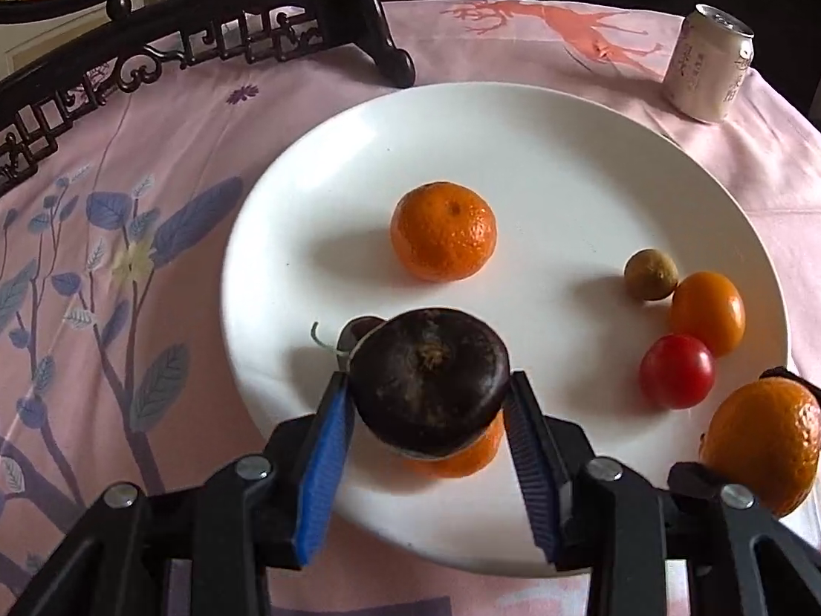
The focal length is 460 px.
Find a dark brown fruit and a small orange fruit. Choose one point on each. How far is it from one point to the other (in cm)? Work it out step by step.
Dark brown fruit: at (428, 379), depth ≈ 11.0 cm
Small orange fruit: at (440, 228), depth ≈ 18.3 cm
Offset in the image plane ≈ 4.3 cm
Depth offset = 18.3 - 11.0 = 7.3 cm
Straight-line distance = √(offset in the image plane² + depth offset²) = √(4.3² + 7.3²) = 8.5 cm
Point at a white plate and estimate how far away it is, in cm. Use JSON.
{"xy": [581, 188], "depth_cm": 24.9}
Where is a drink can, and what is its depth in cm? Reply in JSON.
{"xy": [713, 50], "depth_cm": 27.3}
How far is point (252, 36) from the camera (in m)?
0.309
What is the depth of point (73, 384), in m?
0.169
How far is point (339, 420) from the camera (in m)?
0.104
